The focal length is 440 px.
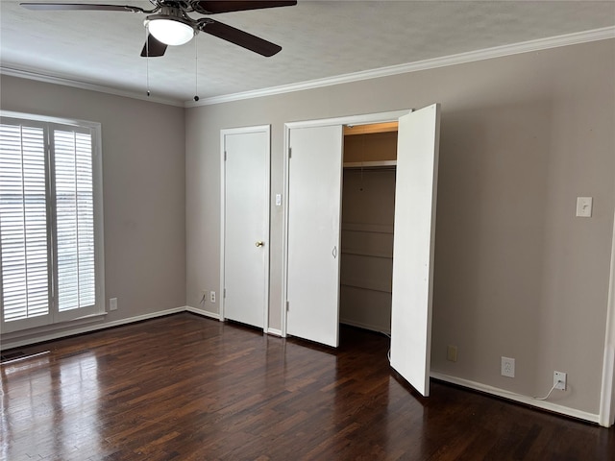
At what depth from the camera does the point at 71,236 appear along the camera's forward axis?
171 inches

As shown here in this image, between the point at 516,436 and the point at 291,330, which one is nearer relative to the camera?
the point at 516,436

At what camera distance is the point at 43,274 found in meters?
4.18

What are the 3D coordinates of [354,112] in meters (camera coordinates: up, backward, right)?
(1.05, -3.95, 0.41)

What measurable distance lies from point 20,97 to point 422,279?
3810 mm

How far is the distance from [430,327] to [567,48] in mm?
2066

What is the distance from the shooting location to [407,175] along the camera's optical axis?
342 cm

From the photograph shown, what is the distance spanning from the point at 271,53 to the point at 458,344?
8.17ft

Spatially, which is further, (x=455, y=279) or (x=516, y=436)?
(x=455, y=279)

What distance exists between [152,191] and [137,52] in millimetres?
1984

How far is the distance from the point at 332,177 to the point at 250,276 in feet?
4.90

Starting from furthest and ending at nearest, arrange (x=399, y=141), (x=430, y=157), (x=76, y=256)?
(x=76, y=256) > (x=399, y=141) > (x=430, y=157)

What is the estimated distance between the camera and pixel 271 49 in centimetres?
250

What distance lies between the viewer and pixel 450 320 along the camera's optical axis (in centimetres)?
345

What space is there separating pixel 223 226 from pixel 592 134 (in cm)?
359

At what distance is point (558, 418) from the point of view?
2943 mm

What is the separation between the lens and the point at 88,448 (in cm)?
249

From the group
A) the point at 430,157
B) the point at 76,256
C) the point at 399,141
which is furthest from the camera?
the point at 76,256

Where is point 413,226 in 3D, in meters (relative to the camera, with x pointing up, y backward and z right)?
(0.03, -3.30, 0.79)

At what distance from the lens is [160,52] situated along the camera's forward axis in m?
2.63

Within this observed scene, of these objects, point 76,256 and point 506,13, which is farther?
point 76,256

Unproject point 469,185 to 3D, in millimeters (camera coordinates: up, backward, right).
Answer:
(333, -3316, 1208)

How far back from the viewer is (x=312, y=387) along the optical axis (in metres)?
3.36
